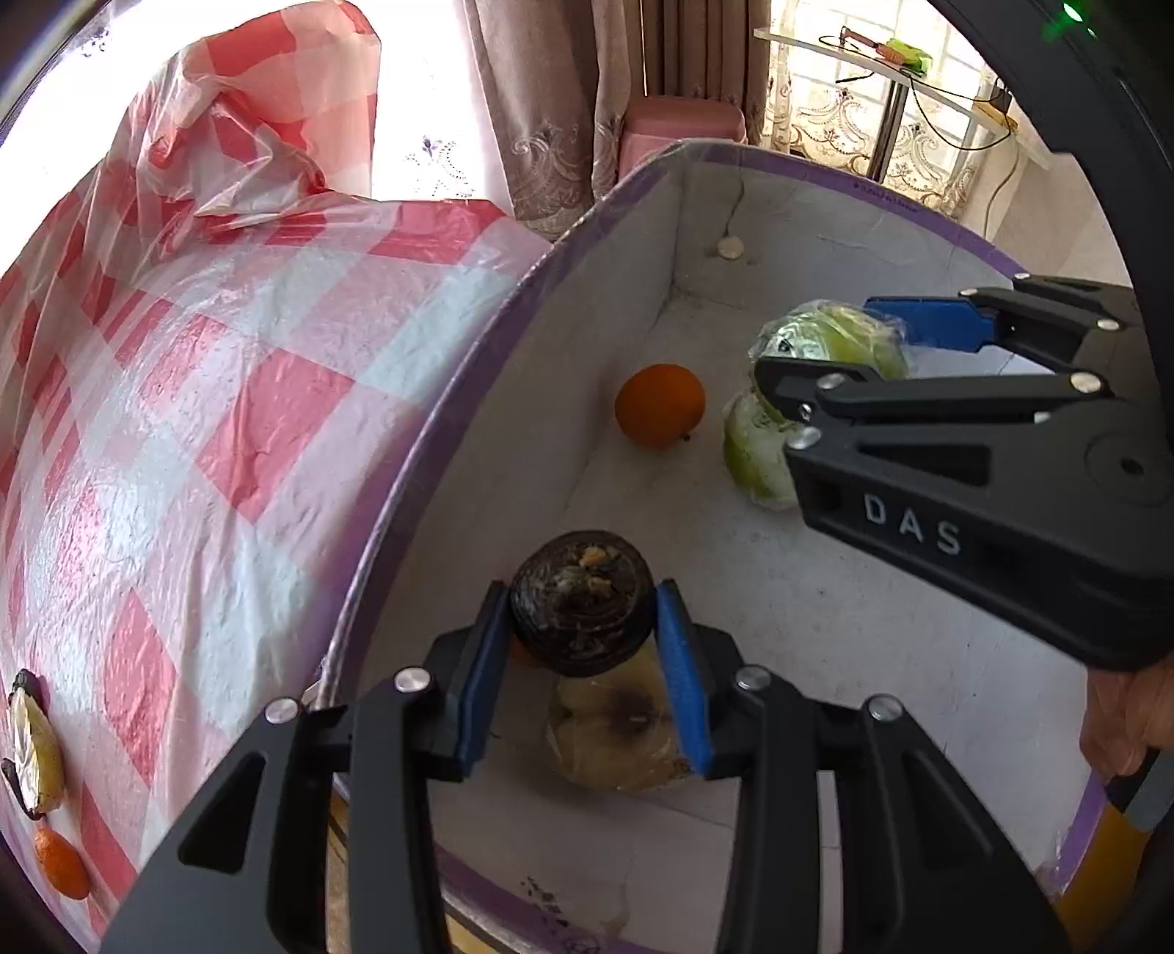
With the glossy red-and-white checked plastic cloth located at column 230, row 343 as the goal, is the required motion of the small orange located at column 662, row 398 to the left or to the right in the image?
(a) right
(b) left

(b) left

To reach the dark wrinkled round fruit located at column 580, row 597, which way would the glossy red-and-white checked plastic cloth located at column 230, row 343 need to slide across the image, right or left?
(a) right
(b) left

(a) right

Up or down: where is the small orange located at column 662, row 398 in the image relative to the dark wrinkled round fruit located at column 580, row 597?
(a) up
(b) down

(a) up

Does the dark wrinkled round fruit located at column 580, row 597 measure more than 3 inches in width?
(a) No
(b) Yes

(a) No

